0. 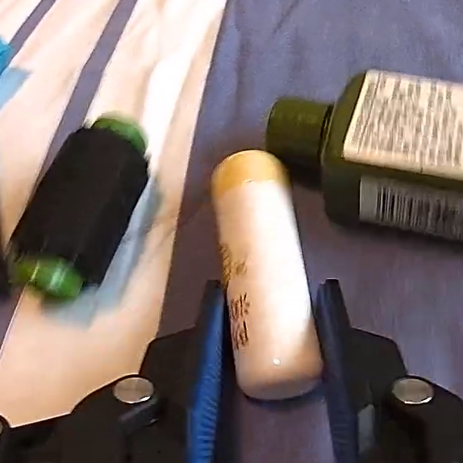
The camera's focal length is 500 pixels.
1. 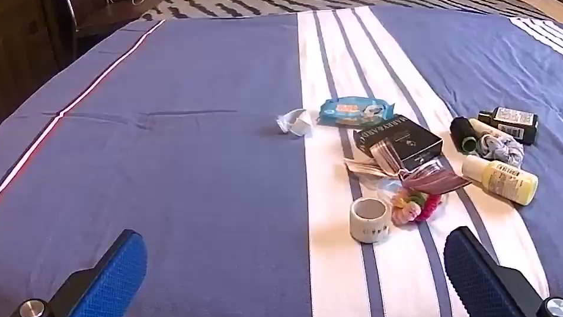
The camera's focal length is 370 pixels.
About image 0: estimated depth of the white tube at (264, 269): 11.3 centimetres
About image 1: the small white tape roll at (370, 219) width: 3.5 centimetres
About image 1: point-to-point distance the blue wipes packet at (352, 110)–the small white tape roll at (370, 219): 20.2 centimetres
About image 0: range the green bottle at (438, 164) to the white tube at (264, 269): 4.9 centimetres
